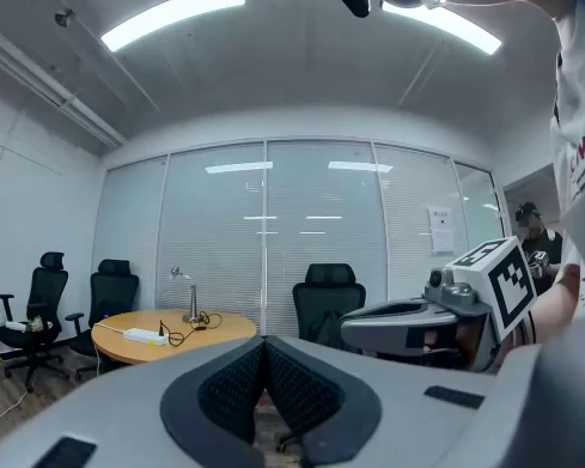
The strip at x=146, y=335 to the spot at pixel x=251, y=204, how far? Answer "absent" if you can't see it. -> 1.27 meters.
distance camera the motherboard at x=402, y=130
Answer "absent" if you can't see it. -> absent
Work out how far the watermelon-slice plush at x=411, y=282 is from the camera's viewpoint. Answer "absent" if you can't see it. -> absent
